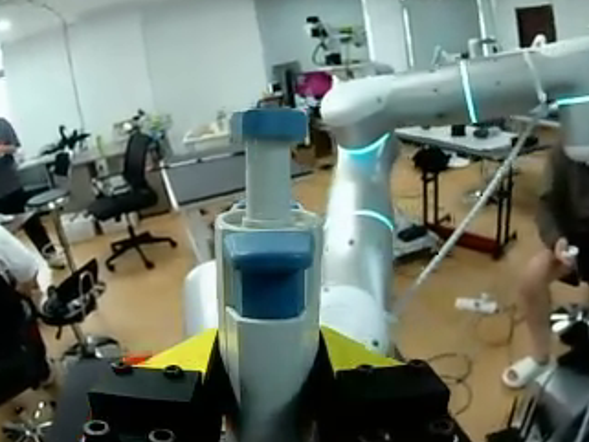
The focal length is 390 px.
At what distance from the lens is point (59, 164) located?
7.660 ft

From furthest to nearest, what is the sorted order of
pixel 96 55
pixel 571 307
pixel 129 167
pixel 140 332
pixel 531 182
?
pixel 96 55, pixel 531 182, pixel 129 167, pixel 140 332, pixel 571 307

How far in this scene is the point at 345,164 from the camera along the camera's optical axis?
1.989ft

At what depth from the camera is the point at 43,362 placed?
1.160 meters

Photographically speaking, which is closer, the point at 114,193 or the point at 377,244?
the point at 377,244

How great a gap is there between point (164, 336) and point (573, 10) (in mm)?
6724

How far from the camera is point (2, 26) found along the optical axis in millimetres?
3141

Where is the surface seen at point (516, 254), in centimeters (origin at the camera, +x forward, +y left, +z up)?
(231.7, -149.3, -25.0)

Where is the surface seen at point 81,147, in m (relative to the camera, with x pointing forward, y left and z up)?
(4.017, 2.484, 0.825)

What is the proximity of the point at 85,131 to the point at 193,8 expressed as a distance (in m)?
2.223

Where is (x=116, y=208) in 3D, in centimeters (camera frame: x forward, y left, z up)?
(263.2, 129.1, 7.6)

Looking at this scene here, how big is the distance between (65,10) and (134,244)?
3075 mm

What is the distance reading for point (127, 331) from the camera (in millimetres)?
2100

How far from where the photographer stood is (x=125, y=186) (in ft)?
10.077

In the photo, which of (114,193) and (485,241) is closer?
(485,241)

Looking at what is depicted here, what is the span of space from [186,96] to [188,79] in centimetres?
22.6

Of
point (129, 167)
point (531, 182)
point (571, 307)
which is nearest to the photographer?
point (571, 307)

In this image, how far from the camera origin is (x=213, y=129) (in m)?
3.753

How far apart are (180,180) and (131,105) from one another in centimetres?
318.6

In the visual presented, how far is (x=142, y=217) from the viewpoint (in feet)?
12.570

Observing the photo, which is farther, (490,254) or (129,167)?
(129,167)

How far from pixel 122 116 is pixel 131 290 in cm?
306.4

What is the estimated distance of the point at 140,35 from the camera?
440.3 centimetres
